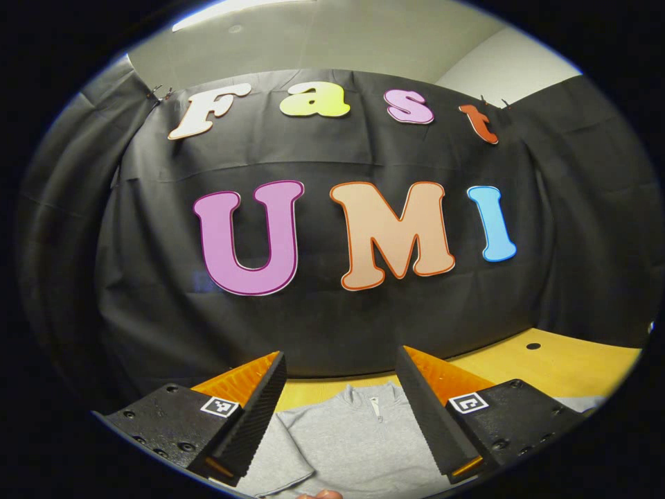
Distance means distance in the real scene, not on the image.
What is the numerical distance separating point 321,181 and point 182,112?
0.70 metres

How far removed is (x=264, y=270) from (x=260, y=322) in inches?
6.17

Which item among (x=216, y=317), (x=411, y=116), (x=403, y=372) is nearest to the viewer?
(x=403, y=372)

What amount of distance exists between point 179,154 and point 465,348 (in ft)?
3.79

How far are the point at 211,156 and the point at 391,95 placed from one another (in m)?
0.72

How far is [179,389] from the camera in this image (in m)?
0.06

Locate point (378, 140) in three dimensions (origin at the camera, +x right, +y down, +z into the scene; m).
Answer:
(0.144, -0.396, 0.618)

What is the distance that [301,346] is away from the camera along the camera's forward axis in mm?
528

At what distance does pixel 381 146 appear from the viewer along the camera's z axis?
61.1 cm

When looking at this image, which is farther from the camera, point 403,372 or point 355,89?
point 355,89

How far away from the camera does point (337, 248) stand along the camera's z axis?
0.55m

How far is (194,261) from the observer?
20.74 inches

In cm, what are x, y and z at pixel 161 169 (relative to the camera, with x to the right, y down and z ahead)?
(-56.0, -29.9, 51.9)

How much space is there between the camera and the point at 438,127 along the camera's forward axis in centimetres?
61.8

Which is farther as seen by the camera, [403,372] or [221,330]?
[221,330]

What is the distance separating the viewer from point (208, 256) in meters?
0.53

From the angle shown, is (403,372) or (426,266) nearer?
(403,372)

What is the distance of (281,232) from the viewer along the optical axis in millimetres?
539

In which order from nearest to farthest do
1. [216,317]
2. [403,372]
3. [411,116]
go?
[403,372]
[216,317]
[411,116]

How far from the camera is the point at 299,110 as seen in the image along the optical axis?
2.049ft

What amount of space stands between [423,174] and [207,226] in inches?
25.14

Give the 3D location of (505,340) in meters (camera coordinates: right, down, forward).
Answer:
(0.570, 0.341, 0.507)

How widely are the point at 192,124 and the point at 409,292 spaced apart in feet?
3.16
